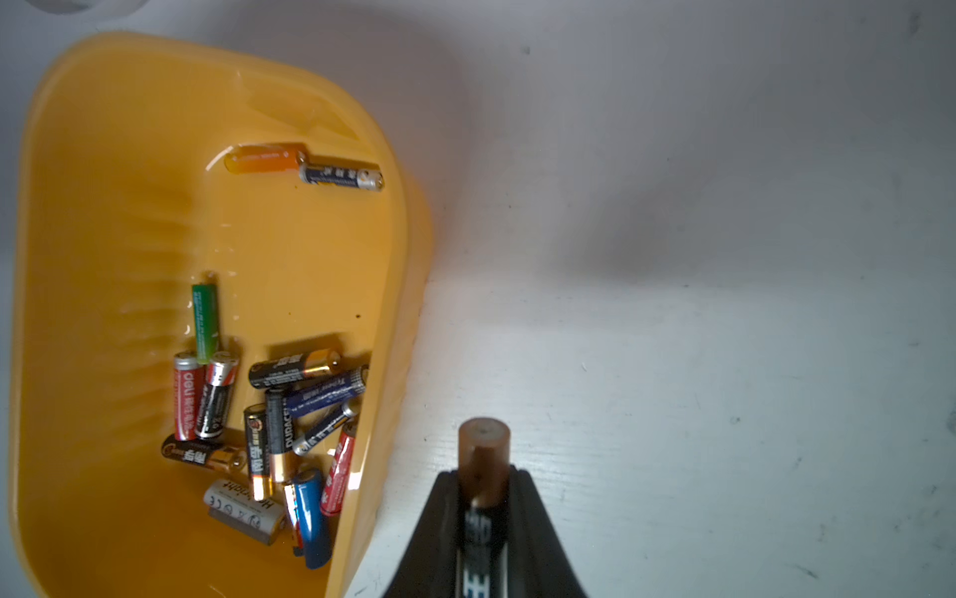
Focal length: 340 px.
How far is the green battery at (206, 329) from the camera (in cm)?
18.1
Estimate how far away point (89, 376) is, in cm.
16.5
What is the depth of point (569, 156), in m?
0.155
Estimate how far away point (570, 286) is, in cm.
16.0
